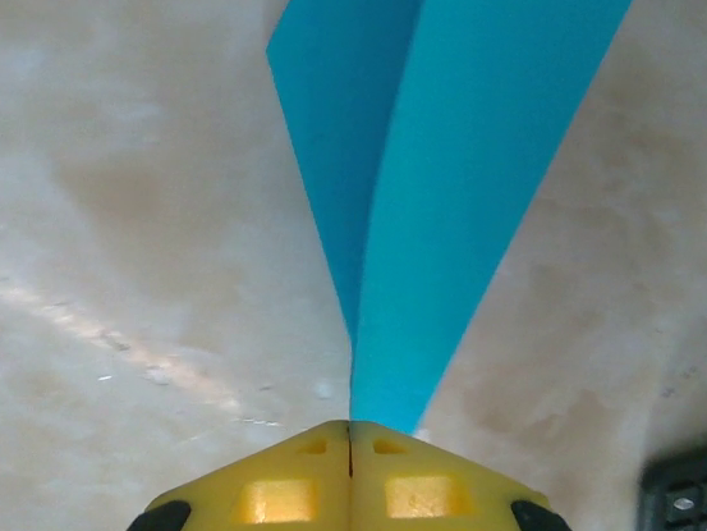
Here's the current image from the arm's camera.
Who's closer to the camera, the paper plane near (446, 137) or point (476, 453)? Answer in a sentence. The nearer to the camera, of the paper plane near (446, 137) and point (476, 453), is the paper plane near (446, 137).
How far is point (206, 333) from where the picture was taken? Answer in a sentence. The estimated depth of point (206, 333) from the camera is 0.159 m.
Estimate how far from the lens point (19, 325) is. Answer in a sentence. From the look of it, point (19, 325) is 0.142 m from the camera.
depth of point (694, 256)
Answer in a sentence. Point (694, 256) is at a depth of 0.211 m.
What is the depth value of point (678, 160)? Answer in a sentence. In camera coordinates, point (678, 160) has a depth of 0.195 m.
From this vantage point, how far off is point (370, 343)? Answer in a sentence. Measured from the camera, point (370, 343) is 0.164 m away.
How far is point (550, 103) from where the picture was taken? Answer in a sentence. The z-distance from the camera to point (550, 103) is 0.161 m.
Next, the distance between point (550, 103) and the paper plane near (446, 137). Answer in a sentence. Taking depth into account, point (550, 103) and the paper plane near (446, 137) are 0.038 m apart.
